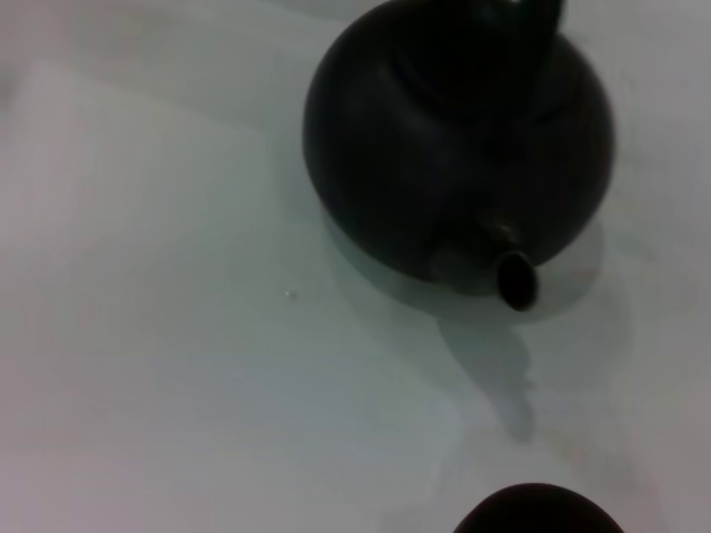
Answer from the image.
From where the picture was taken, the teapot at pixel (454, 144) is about 228 mm away.
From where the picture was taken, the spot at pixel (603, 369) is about 297 mm away.
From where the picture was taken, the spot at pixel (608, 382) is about 293 mm away.
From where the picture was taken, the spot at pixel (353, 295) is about 297 mm away.
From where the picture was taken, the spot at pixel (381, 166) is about 239 mm away.
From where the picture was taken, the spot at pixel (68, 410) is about 248 mm away.
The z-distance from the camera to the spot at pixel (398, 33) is 235 mm.
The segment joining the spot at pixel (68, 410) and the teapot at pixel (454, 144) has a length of 169 mm.
